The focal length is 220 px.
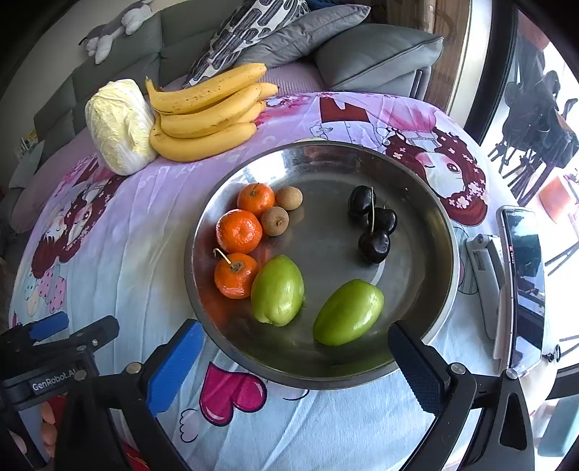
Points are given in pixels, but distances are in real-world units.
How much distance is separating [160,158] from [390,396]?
43.2 centimetres

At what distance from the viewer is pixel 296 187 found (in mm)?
213

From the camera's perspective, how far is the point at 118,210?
0.832 feet

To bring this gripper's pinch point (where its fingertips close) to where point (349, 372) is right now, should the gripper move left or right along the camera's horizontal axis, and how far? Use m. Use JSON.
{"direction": "right", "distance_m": 0.034}

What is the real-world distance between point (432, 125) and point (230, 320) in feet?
1.386

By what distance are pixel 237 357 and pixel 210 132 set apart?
288 millimetres

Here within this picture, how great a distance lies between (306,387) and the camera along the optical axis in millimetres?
120

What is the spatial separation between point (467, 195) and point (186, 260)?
1.049ft

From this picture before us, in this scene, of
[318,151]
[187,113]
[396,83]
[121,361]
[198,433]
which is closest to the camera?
[198,433]

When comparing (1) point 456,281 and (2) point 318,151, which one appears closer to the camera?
(1) point 456,281

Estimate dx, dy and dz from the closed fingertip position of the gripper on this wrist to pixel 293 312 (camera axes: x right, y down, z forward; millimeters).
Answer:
(-1, 3, 23)

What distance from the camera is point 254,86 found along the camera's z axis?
260 mm

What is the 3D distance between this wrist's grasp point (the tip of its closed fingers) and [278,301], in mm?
22

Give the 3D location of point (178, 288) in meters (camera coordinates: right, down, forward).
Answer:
(-0.109, 0.031, 0.189)

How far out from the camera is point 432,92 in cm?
42.8

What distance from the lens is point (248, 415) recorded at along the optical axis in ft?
0.431

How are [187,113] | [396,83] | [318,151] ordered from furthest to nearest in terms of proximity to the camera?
[396,83]
[187,113]
[318,151]

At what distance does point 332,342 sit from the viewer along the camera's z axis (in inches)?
5.61

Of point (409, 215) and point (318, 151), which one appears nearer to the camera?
point (409, 215)

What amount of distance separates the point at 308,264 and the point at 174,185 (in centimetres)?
21.4

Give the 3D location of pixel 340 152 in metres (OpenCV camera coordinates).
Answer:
(0.052, -0.113, 0.223)

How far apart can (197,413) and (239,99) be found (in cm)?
36.8

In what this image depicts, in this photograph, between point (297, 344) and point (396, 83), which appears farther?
point (396, 83)

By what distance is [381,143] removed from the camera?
0.262m

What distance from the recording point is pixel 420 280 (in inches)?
6.71

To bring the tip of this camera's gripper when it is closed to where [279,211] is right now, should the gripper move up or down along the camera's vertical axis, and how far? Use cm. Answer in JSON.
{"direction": "up", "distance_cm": 7.6}

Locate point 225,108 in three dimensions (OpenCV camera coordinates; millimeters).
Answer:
(-95, -204, 249)
